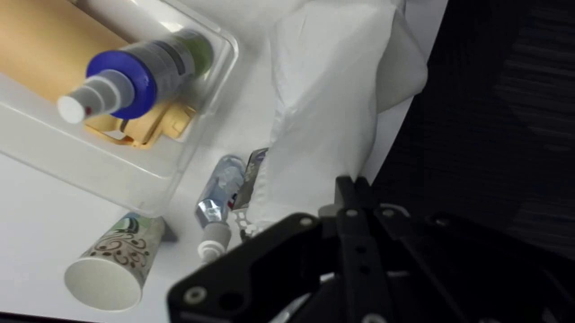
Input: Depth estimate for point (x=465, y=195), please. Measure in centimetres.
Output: 133
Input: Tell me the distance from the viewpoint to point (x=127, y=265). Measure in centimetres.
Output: 37
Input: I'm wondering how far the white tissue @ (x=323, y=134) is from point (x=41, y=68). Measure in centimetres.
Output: 27
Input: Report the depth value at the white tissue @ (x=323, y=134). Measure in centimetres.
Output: 16
